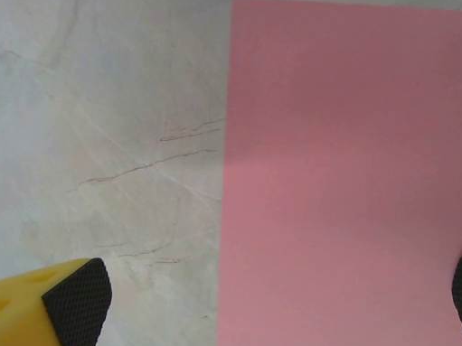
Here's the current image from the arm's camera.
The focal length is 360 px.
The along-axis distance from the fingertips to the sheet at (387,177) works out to 1.2 cm.
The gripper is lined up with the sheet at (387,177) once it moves 2.8 cm right and 2.3 cm up.
